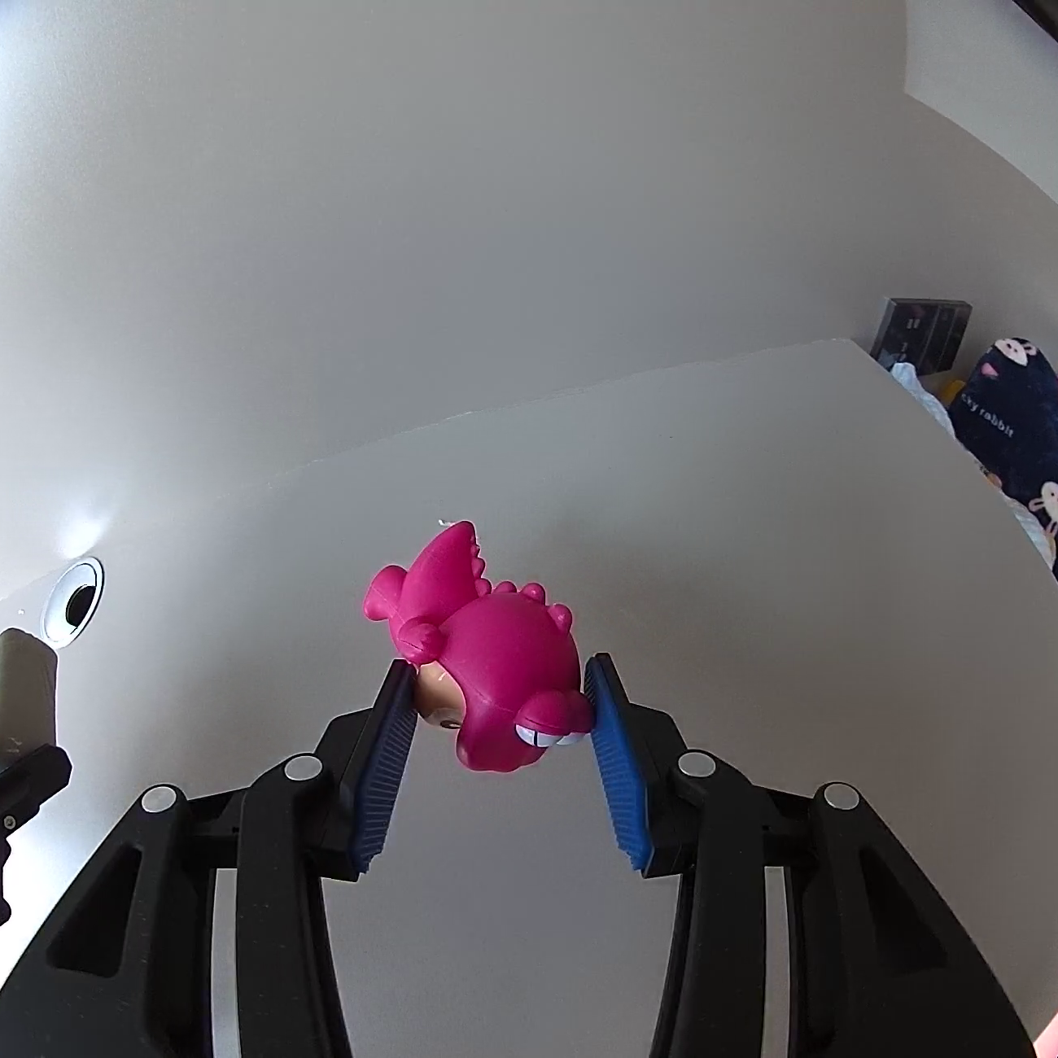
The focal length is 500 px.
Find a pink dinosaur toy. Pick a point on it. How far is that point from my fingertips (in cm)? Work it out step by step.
Where the fingertips would meet: at (503, 685), depth ≈ 12.9 cm
Pink dinosaur toy: at (493, 655), depth ≈ 10.1 cm
Ahead = object depth − fingertip depth = 10.1 − 12.9 = -2.8 cm
Right of the fingertips ≈ -0.2 cm
Down from the fingertips ≈ -1.4 cm
Distance = √(ahead² + right² + down²) = √((-2.8)² + (-0.2)² + (-1.4)²) = 3.1 cm
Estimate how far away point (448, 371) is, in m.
0.25
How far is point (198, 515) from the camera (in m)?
0.25
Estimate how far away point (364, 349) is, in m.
0.22
